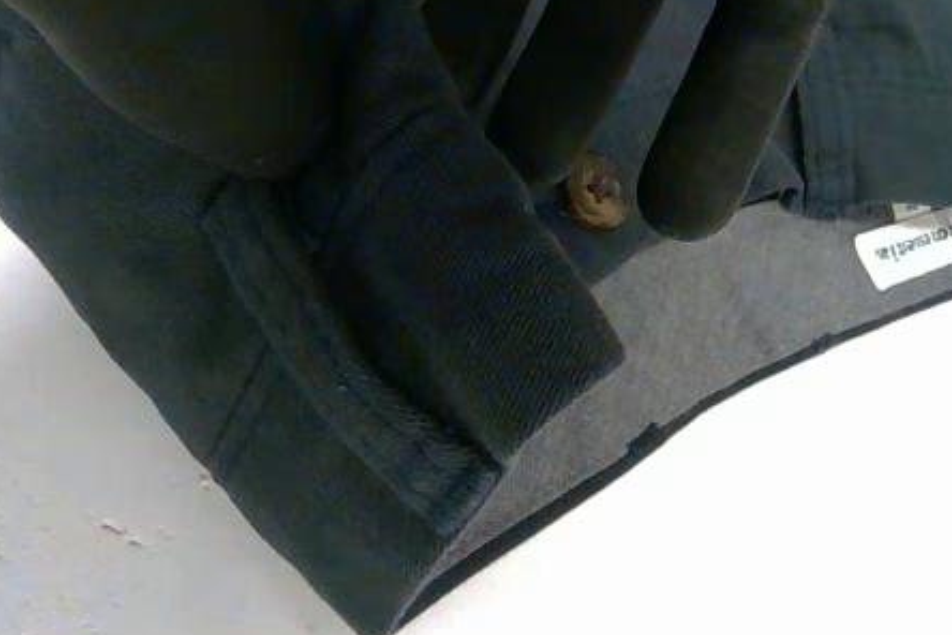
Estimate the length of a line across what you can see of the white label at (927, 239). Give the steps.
Physical size ≈ 1.7 cm
Opposite edges: (919, 216), (937, 268)
Size in the image = √((937 − 919)² + (268 − 216)²) = 55 px
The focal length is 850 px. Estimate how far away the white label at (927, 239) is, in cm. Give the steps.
Depth = focal length × physical size / size in the image = 850 × 1.7 / 55 = 26.3 cm
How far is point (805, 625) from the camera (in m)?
0.184
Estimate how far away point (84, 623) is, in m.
0.130
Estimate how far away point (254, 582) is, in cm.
14.1
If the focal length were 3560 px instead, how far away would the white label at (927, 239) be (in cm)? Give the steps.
Depth = focal length × physical size / size in the image = 3560 × 1.7 / 55 = 110.0 cm
